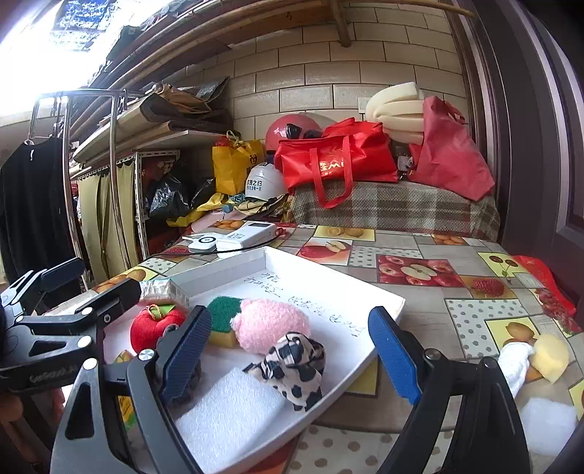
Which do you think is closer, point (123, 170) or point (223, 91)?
point (123, 170)

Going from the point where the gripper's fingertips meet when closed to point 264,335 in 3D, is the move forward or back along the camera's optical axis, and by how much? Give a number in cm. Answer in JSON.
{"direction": "forward", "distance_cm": 6.4}

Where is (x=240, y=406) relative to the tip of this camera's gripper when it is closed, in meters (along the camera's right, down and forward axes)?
(-0.037, 0.079, 0.001)

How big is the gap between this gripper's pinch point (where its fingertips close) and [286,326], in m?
0.074

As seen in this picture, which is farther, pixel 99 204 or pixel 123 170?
pixel 99 204

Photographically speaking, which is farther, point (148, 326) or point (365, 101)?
point (365, 101)

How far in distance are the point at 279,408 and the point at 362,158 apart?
659 mm

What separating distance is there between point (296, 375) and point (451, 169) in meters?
0.689

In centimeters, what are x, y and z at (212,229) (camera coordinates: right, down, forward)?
(-22.3, -5.1, 63.0)

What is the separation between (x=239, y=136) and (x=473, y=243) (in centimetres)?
115.9

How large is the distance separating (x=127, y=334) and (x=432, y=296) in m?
0.421

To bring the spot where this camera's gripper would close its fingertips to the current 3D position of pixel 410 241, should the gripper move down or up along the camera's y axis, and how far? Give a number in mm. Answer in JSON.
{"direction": "up", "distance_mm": 50}

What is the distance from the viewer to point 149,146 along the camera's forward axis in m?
0.802

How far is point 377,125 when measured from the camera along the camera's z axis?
61.0 cm

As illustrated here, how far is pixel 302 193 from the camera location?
751 millimetres

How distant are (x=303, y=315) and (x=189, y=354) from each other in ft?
0.468

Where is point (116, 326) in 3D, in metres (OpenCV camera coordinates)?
(-0.228, 0.106, 0.219)

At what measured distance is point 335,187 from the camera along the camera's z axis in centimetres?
68.6

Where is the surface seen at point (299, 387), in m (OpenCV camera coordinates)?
(0.007, 0.098, 0.135)

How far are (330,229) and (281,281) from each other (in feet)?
0.965

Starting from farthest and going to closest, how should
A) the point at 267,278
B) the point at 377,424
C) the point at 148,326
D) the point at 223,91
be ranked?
the point at 223,91 > the point at 267,278 > the point at 148,326 > the point at 377,424

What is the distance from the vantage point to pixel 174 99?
70.7 centimetres

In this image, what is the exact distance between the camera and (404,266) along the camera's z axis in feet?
1.237

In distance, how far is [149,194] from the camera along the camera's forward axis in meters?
0.941

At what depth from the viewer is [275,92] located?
0.953m

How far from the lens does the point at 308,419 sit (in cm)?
11.8

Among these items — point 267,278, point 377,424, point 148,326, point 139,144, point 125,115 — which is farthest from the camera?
point 139,144
